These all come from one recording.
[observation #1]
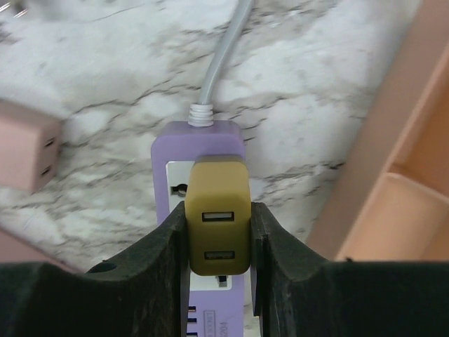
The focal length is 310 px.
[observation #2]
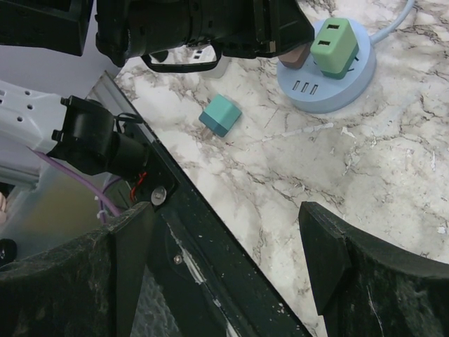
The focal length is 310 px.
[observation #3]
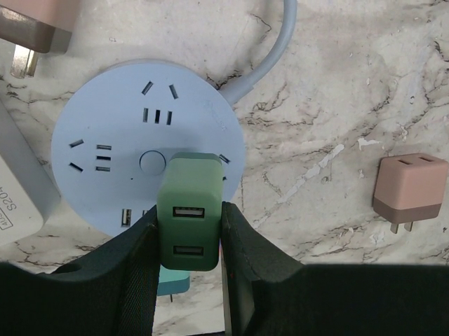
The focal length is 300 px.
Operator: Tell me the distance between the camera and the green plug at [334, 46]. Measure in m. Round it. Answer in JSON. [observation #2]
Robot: {"estimate_m": 0.28}
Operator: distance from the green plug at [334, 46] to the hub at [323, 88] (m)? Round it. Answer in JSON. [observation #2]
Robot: {"estimate_m": 0.05}
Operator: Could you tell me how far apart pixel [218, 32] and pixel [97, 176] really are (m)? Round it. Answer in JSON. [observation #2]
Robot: {"estimate_m": 0.41}
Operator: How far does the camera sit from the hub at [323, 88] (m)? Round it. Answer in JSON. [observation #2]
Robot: {"estimate_m": 0.32}
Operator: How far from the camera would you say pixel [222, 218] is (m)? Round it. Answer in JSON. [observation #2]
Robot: {"estimate_m": 0.38}
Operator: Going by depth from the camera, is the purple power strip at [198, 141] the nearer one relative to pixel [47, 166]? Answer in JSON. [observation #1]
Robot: {"estimate": true}
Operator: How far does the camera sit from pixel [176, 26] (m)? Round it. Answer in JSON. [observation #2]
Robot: {"estimate_m": 0.23}
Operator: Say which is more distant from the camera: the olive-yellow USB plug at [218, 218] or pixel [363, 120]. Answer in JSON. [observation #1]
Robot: {"estimate": "pixel [363, 120]"}
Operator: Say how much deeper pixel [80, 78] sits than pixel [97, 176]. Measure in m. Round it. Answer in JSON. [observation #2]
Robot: {"estimate_m": 0.10}
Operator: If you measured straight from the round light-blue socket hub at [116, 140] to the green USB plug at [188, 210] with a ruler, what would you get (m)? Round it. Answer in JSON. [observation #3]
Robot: {"estimate_m": 0.07}
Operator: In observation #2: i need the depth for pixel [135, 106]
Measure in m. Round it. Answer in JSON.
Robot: {"estimate_m": 0.58}
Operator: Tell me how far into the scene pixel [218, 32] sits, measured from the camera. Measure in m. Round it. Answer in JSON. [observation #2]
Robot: {"estimate_m": 0.26}
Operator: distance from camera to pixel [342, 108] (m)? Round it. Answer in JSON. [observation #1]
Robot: {"estimate_m": 0.18}
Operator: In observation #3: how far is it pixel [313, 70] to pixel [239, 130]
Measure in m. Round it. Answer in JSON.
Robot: {"estimate_m": 0.07}
